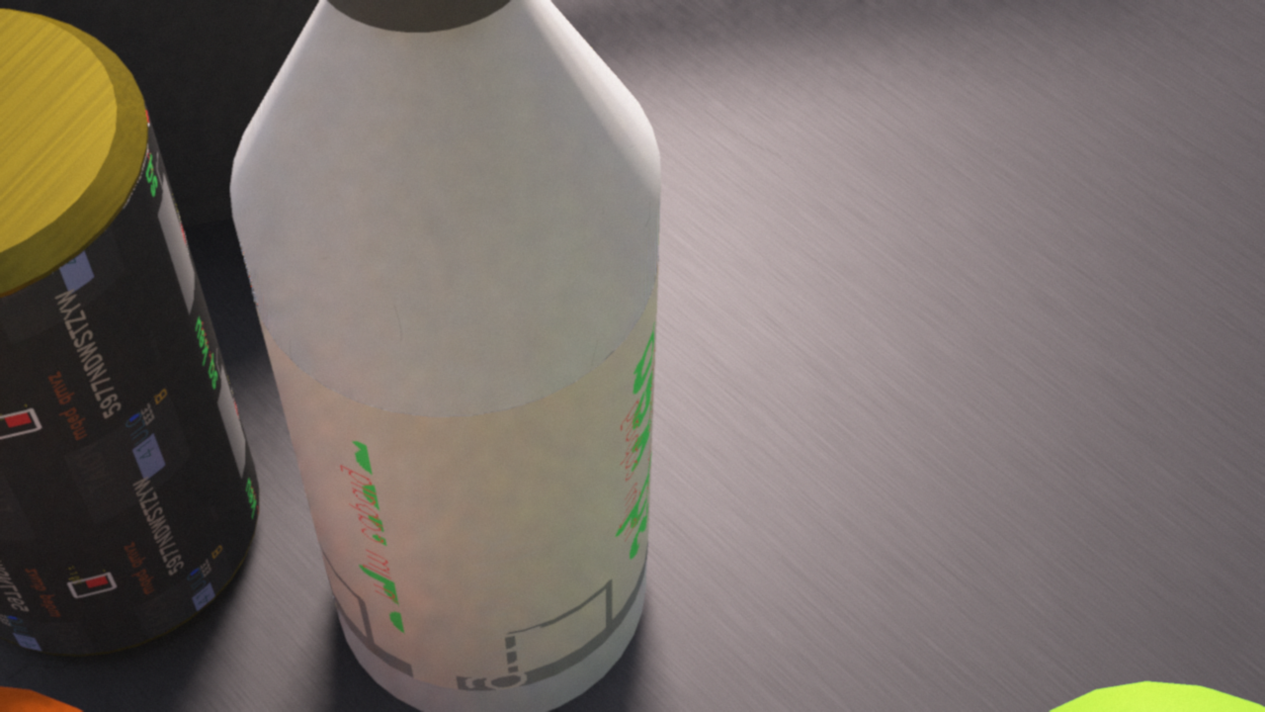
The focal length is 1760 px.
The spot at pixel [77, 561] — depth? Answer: 32.6 cm
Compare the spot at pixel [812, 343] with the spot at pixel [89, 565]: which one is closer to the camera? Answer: The spot at pixel [89, 565]
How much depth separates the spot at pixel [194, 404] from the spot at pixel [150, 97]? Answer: 6.7 cm
